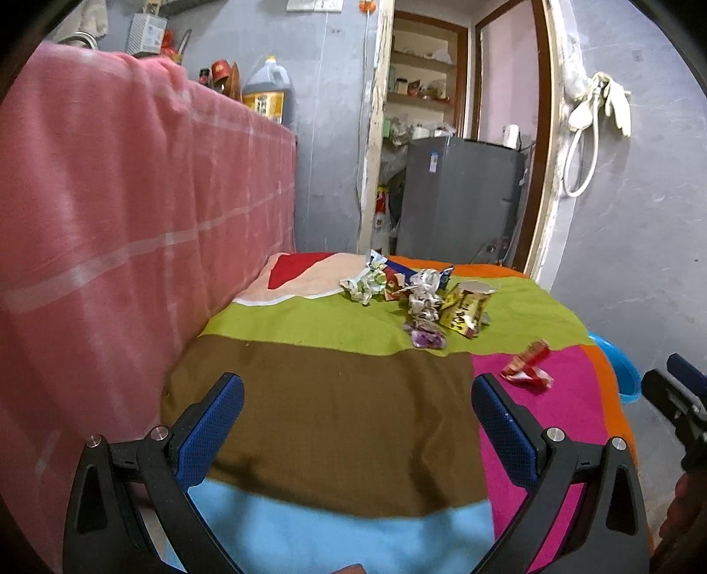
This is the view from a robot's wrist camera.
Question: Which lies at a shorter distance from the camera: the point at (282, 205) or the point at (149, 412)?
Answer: The point at (149, 412)

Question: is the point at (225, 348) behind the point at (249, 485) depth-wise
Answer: Yes

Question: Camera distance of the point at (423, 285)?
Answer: ~318 mm

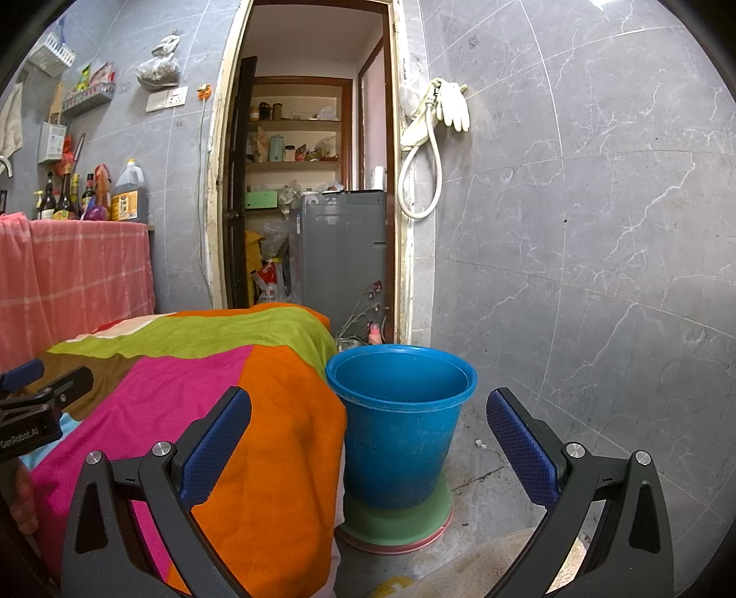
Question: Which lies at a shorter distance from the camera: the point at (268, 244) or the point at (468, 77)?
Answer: The point at (468, 77)

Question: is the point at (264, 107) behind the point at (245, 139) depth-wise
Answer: Yes

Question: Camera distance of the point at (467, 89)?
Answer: ~709 mm

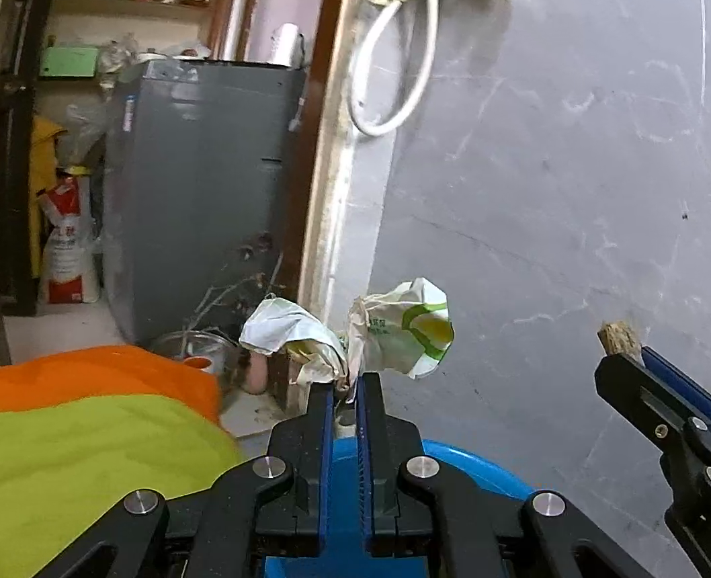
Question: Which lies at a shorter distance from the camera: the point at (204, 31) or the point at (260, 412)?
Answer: The point at (260, 412)

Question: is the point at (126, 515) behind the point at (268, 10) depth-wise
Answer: No

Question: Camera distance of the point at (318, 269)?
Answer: ~889 mm

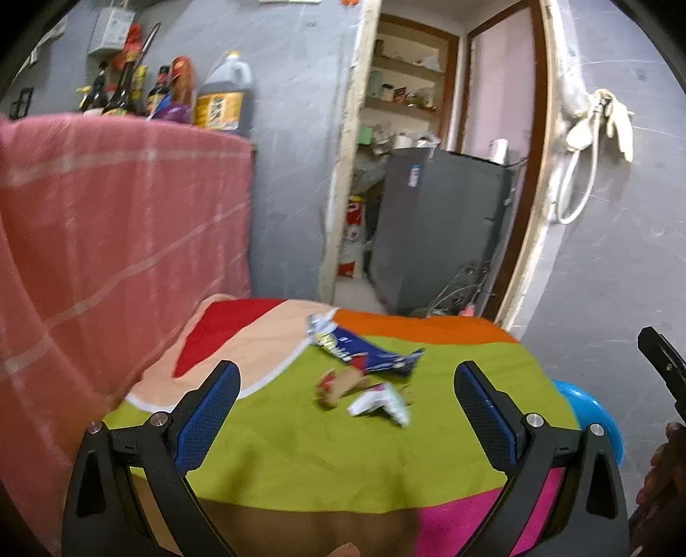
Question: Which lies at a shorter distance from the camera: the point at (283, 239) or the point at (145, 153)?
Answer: The point at (145, 153)

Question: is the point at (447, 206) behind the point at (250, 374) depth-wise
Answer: Yes

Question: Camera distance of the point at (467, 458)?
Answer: ~178 mm

